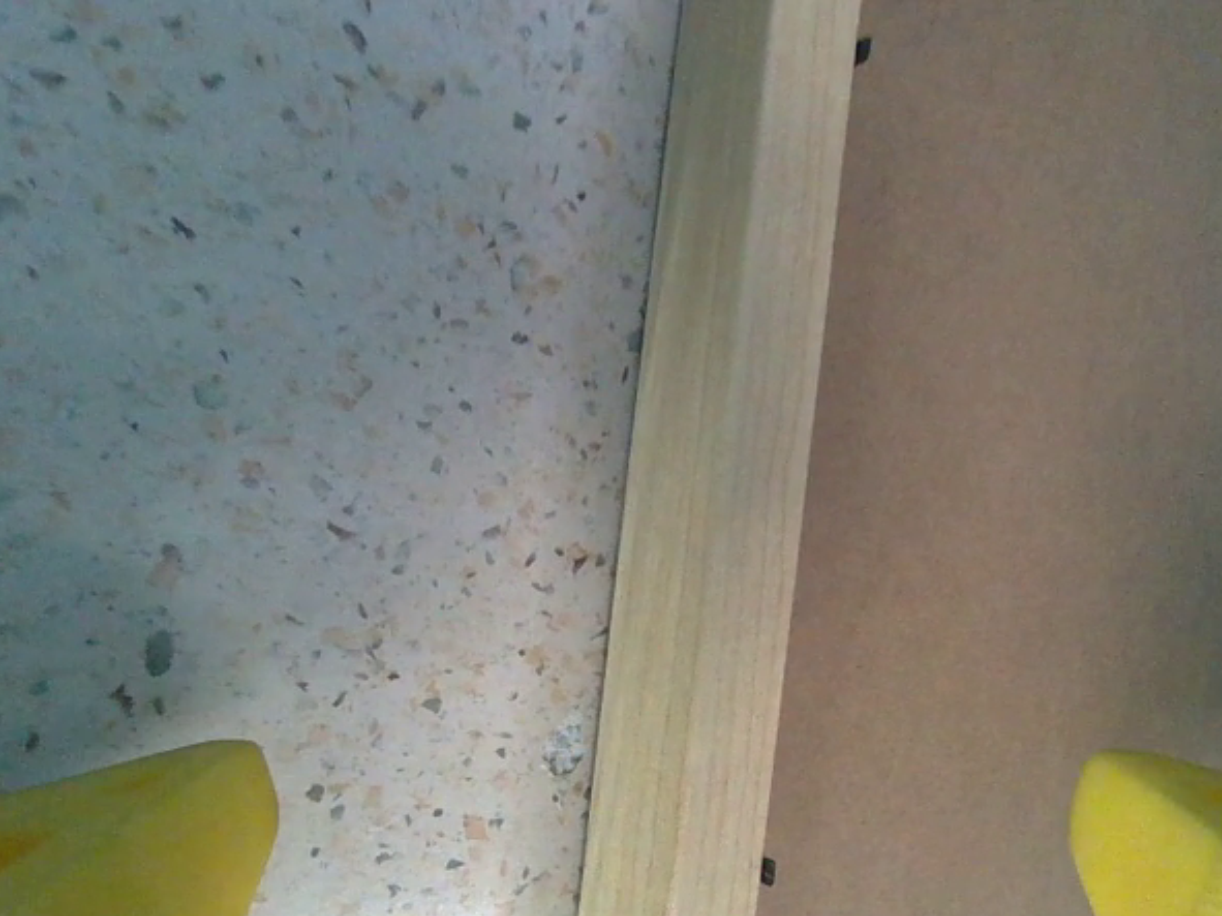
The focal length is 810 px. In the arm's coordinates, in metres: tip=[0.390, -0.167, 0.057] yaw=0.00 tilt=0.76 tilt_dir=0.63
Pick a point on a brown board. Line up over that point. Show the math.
Brown board: at (1059, 553)
Where the gripper would land: (502, 696)
Error right in the image: about 0.153 m
Error up in the image: about 0.012 m
Image right, in the arm's axes = (cos(yaw), sin(yaw)) = (cos(0.00), sin(0.00)) = (1.000, 0.000)
Image up, in the arm's axes = (-sin(yaw), cos(yaw)) = (0.000, 1.000)
Move = error right * image right + error up * image up = 0.153 * (1.000, 0.000) + 0.012 * (0.000, 1.000) = (0.153, 0.012) m
Target = tip + move = (0.390, -0.167) + (0.153, 0.012) = (0.543, -0.155) m
Distance to move = sqrt(0.153^2 + 0.012^2) = 0.153 m
Lined up already (within 0.02 m)? 0.153 >= 0.02, so no
